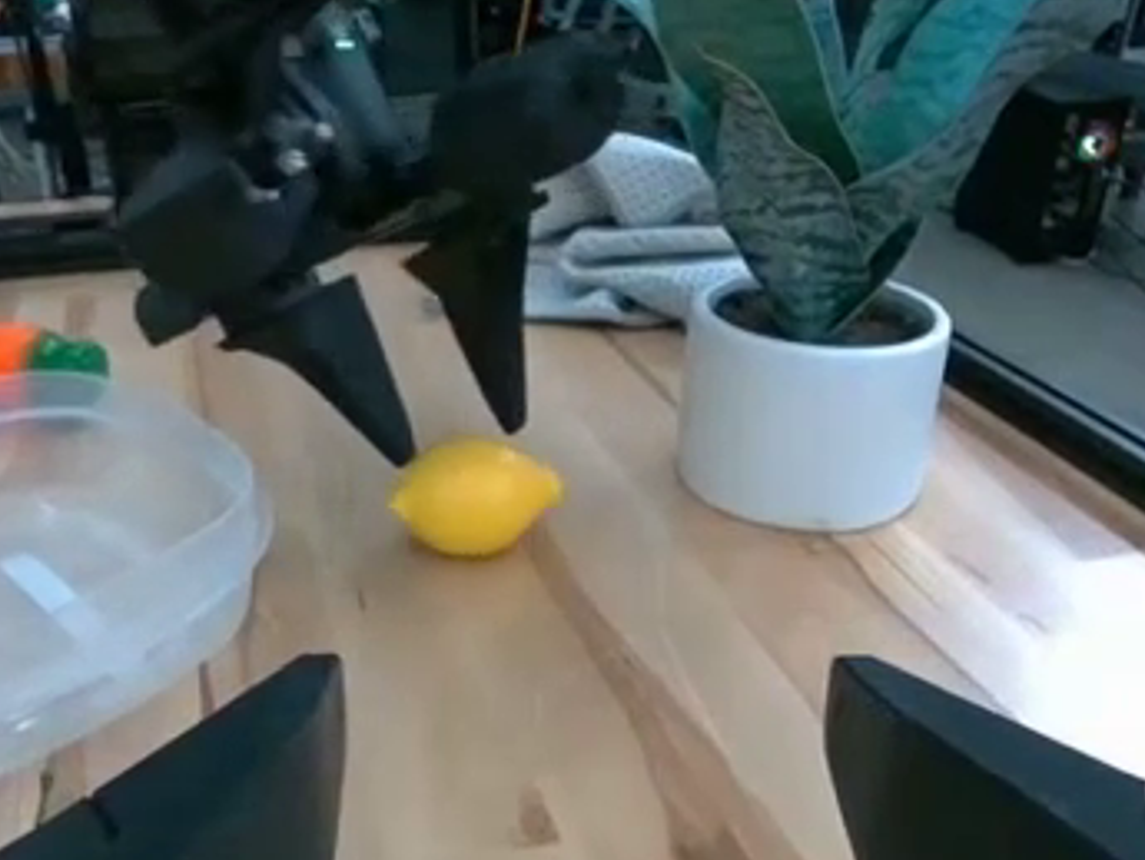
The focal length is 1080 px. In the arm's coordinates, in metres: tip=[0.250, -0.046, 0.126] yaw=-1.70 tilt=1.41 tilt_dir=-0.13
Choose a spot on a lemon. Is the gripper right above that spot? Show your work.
Lemon: pixel (476, 496)
Where the gripper would land: below the picture
Offset right in the picture ≈ -0.024 m
Offset up in the picture ≈ 0.244 m
Picture right, in the arm's axes = (cos(yaw), sin(yaw)) = (cos(-1.70), sin(-1.70)) = (-0.129, -0.992)
Picture up, in the arm's axes = (-sin(yaw), cos(yaw)) = (0.992, -0.129)
Move = offset right × picture right + offset up × picture up = -0.024 × (-0.129, -0.992) + 0.244 × (0.992, -0.129) = (0.245, -0.008) m
New position = tip + move = (0.250, -0.046) + (0.245, -0.008) = (0.495, -0.054) m
Length of the move = √(0.245² + (-0.008)²) = 0.245 m
Lined up (within 0.02 m)? 0.245 ≥ 0.02, so no
